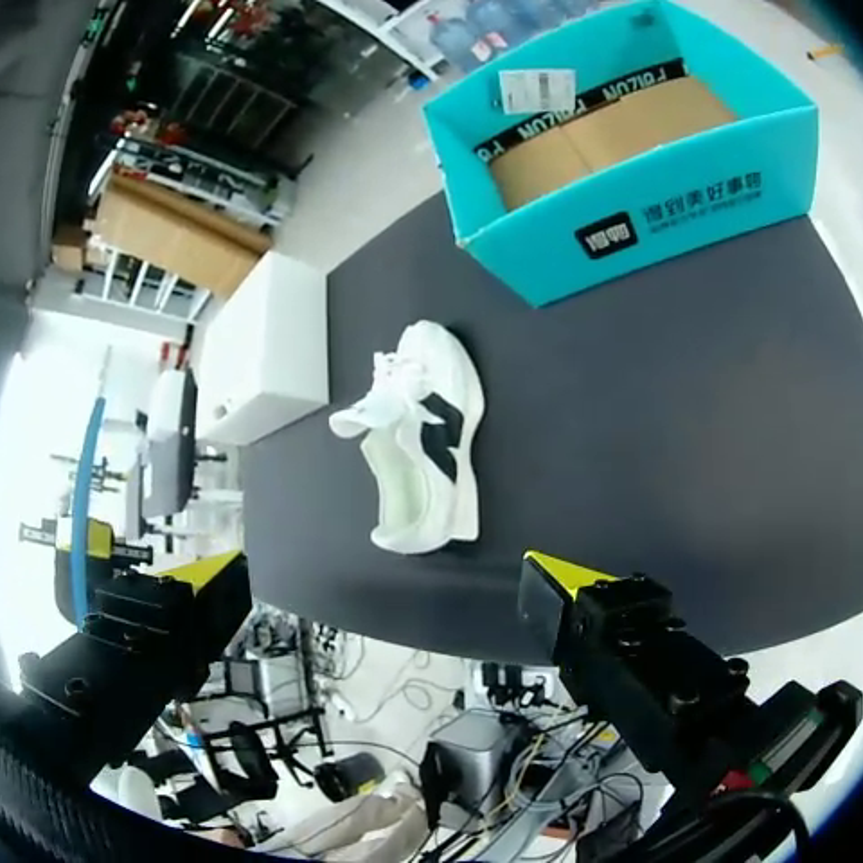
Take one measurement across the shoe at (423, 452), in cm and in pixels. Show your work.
Actual size ≈ 23.3 cm
Edges: (387, 355), (455, 539)
Size in the image = sqrt((455 - 387)^2 + (539 - 355)^2) = 196 px
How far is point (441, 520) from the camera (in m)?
0.400
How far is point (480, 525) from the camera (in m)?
0.432
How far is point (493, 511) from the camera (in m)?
0.423
